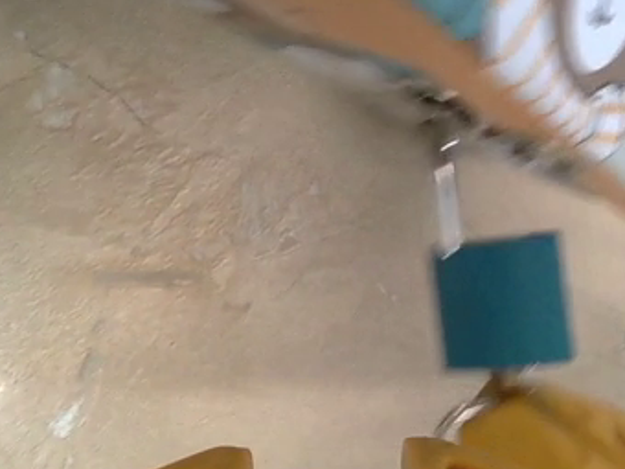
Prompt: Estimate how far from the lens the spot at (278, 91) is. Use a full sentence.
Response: Relative to the camera, the spot at (278, 91) sits at a depth of 155 mm.

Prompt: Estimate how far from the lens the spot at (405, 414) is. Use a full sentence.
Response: Relative to the camera, the spot at (405, 414) sits at a depth of 251 mm.

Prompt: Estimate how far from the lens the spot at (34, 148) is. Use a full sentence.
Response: Relative to the camera, the spot at (34, 148) sits at a depth of 121 mm.

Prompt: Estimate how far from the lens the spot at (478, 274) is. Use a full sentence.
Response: Relative to the camera, the spot at (478, 274) sits at a depth of 136 mm.

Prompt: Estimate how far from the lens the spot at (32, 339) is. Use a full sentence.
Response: Relative to the camera, the spot at (32, 339) sits at a depth of 135 mm.

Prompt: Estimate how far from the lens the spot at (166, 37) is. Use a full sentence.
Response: Relative to the camera, the spot at (166, 37) sits at a depth of 131 mm.

